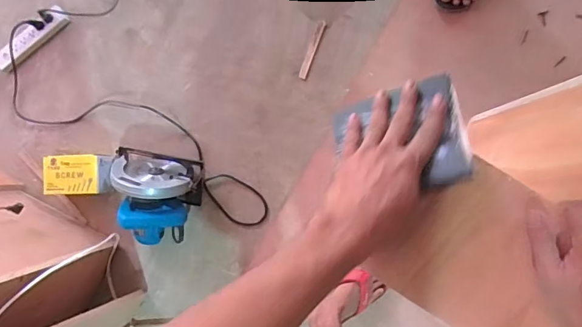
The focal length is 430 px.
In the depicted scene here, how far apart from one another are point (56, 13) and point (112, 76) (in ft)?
0.775

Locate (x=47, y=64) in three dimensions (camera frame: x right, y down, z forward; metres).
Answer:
(-0.690, -0.279, 1.225)

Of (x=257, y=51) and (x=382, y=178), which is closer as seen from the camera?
(x=382, y=178)

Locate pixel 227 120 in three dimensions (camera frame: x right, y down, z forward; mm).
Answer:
(-175, -118, 1195)

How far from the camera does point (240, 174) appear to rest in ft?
3.878

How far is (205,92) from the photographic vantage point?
119.8cm

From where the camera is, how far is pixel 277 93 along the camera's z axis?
1.179 metres

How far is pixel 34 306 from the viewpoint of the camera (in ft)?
2.853

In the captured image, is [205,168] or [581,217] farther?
[205,168]

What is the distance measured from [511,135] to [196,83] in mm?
801

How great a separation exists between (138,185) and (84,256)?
0.196 m

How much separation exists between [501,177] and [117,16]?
44.39 inches

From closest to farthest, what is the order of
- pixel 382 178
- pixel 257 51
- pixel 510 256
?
pixel 382 178 < pixel 510 256 < pixel 257 51

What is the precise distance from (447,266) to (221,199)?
2.651ft

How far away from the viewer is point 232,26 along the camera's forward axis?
1172 millimetres

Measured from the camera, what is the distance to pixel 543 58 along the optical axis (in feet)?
3.597

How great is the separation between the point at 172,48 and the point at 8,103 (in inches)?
19.57

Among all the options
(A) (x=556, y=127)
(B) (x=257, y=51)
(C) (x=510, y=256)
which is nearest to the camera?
(C) (x=510, y=256)

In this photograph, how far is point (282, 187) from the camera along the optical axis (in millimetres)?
1176

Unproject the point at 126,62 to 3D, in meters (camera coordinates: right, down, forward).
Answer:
(-0.456, -0.279, 1.202)

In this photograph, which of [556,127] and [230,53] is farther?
[230,53]

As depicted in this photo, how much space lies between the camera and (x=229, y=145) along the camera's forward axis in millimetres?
1192

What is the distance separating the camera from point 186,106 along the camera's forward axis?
1.197m
